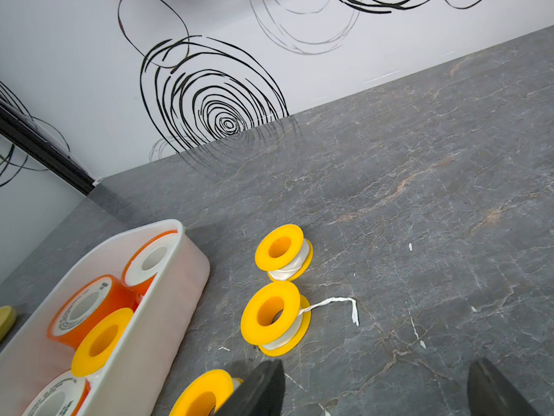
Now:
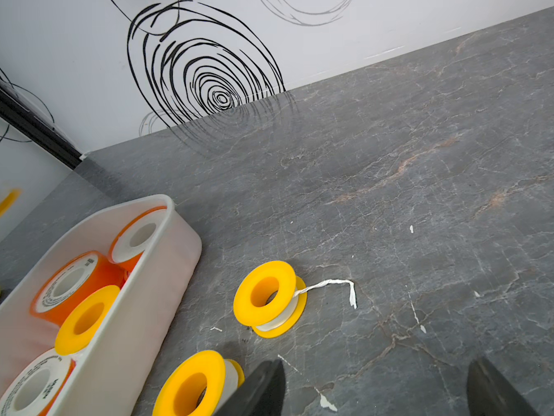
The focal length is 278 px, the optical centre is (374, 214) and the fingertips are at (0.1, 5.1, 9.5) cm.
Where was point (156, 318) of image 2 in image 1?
[166, 339]
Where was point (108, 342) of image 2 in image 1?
[122, 363]
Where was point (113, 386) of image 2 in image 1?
[126, 407]
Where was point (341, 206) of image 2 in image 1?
[343, 225]
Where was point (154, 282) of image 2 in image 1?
[165, 304]
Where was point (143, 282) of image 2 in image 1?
[155, 305]
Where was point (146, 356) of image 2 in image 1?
[156, 377]
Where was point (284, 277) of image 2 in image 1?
[289, 296]
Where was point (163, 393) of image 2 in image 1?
[173, 412]
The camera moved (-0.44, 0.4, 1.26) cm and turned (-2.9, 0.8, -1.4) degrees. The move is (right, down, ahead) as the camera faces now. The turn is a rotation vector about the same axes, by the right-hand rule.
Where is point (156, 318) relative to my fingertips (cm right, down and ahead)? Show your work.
Same point in image 1: (166, 339)
Lens distortion: small
With the camera's turn undone = (166, 339) rotated by (2.9, -0.8, 1.4) degrees = (161, 319)
Disparity in x = 161 - 156 = 5 px, too small to triangulate
Depth ~ 25.8 cm
Right of the camera ~ -20.3 cm
Down from the camera ~ 9.0 cm
Offset = (right, down, depth) - fingertips = (-20.3, 9.0, 25.8) - (0.1, 5.1, 9.5) = (-20.4, 3.9, 16.3) cm
Would closing now pinch that exact spot? no
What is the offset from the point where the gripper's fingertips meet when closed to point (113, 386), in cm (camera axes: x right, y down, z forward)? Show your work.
Same point in image 1: (126, 407)
Lens distortion: small, but non-square pixels can throw off triangulation
Depth ~ 21.6 cm
Right of the camera ~ -20.4 cm
Down from the camera ~ 12.5 cm
Offset = (right, down, depth) - fingertips = (-20.4, 12.5, 21.6) - (0.1, 5.1, 9.5) = (-20.5, 7.4, 12.1) cm
Would closing now pinch that exact spot? no
